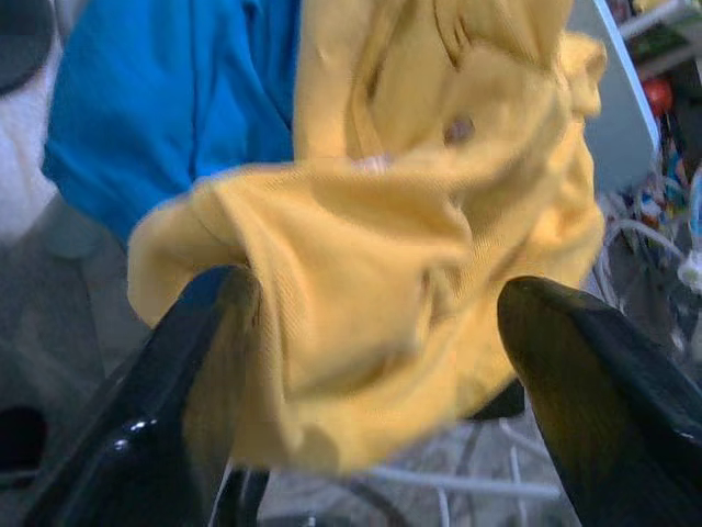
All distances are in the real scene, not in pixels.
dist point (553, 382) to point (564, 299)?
0.016 m

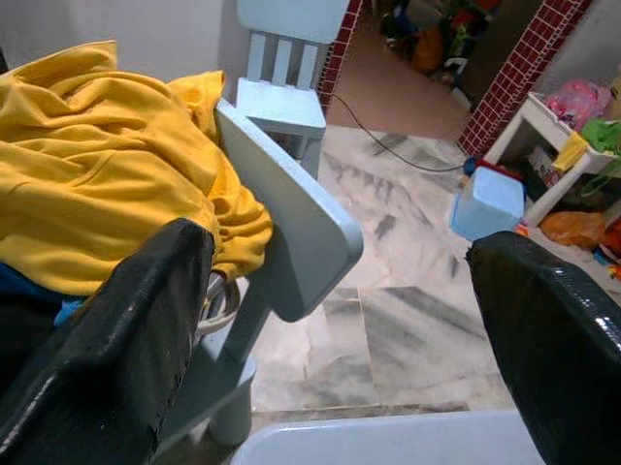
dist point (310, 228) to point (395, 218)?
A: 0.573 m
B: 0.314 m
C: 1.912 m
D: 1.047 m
D

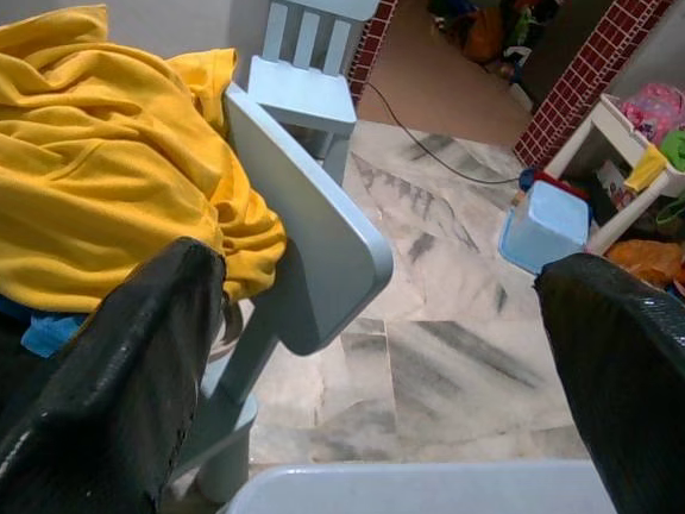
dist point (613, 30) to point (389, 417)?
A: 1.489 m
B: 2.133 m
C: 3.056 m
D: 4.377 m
A

